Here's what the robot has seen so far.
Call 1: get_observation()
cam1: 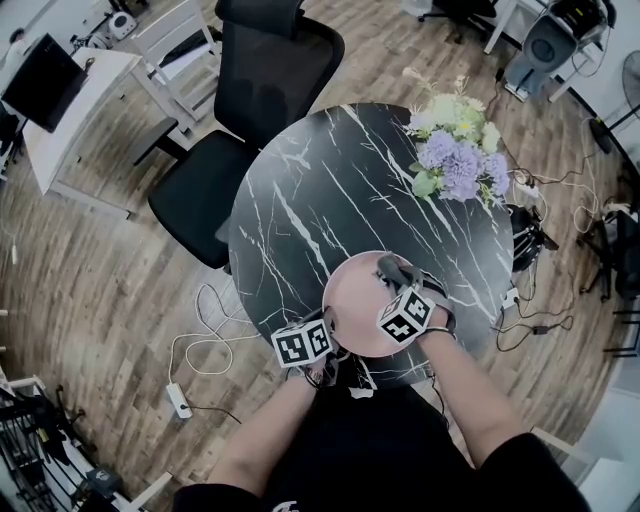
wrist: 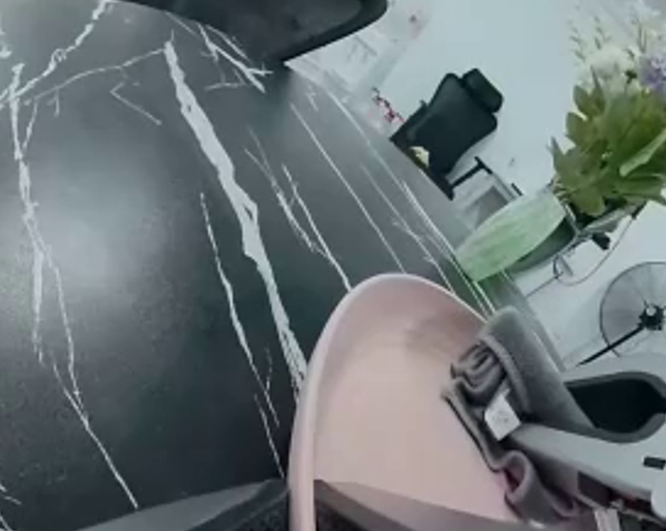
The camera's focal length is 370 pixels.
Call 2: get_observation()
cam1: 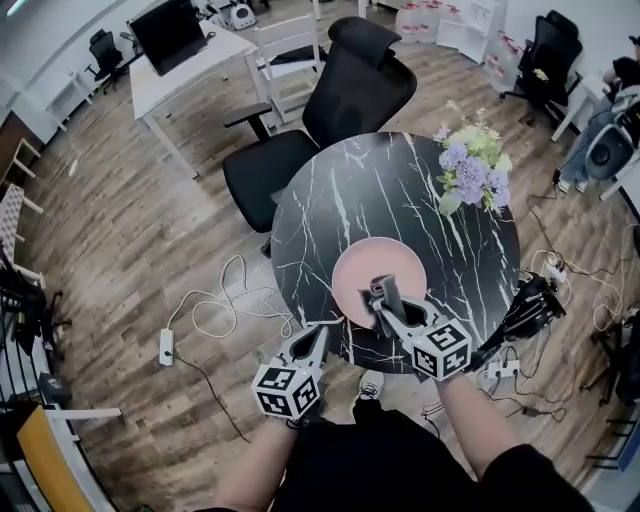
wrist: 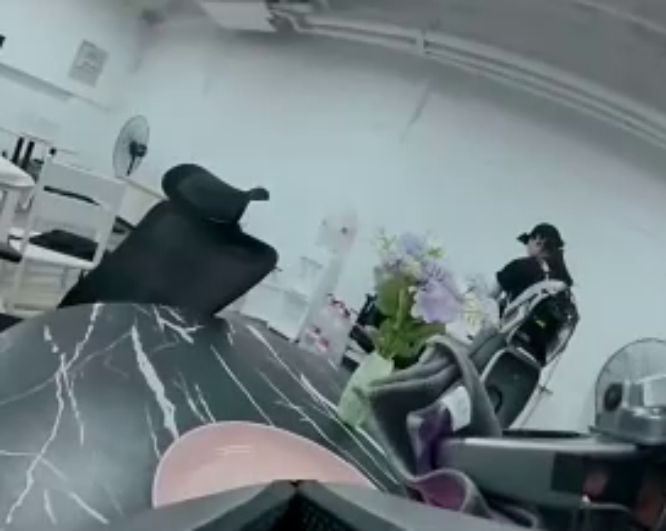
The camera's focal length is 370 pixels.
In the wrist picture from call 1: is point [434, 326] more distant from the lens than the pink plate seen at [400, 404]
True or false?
True
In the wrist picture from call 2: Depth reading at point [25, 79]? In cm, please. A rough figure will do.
353 cm
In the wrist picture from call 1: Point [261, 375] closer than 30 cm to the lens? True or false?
True
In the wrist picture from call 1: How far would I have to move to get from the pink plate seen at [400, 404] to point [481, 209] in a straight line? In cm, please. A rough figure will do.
248 cm
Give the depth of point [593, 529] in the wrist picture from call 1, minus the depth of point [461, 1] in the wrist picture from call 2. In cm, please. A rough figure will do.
-274 cm
